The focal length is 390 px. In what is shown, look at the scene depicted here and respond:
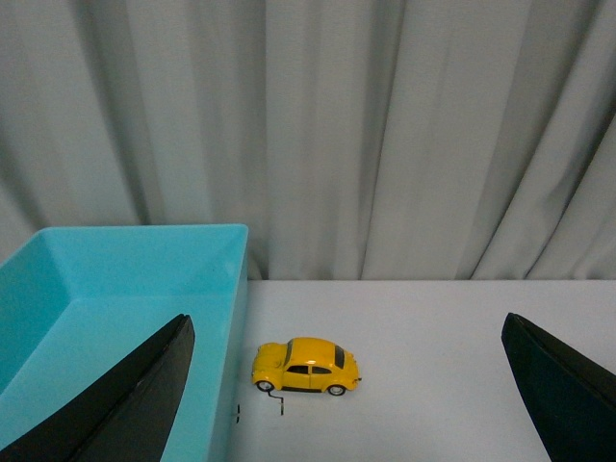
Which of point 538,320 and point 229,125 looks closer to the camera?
point 229,125

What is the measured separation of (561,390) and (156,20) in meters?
0.390

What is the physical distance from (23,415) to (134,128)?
299mm

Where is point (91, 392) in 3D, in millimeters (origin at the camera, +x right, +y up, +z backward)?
(-40, -29, -70)

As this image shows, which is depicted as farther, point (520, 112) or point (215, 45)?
point (520, 112)

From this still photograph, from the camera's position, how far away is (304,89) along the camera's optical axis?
0.373 meters

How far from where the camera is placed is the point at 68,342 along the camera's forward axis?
425mm

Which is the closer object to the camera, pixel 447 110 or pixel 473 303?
pixel 447 110

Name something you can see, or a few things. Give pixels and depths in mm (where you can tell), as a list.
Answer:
- turquoise bin (125, 265)
- yellow beetle toy (306, 364): 361 mm

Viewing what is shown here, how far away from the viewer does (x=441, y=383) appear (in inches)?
15.50

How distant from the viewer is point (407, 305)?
1.599 ft

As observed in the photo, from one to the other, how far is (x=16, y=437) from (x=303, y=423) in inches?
9.98

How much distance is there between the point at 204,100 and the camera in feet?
1.261

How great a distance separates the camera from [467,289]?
0.518 m

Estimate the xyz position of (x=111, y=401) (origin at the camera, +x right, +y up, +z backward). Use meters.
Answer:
(-0.035, -0.029, -0.068)

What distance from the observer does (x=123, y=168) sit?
423mm

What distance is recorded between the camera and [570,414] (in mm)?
78

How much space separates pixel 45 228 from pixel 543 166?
60.5cm
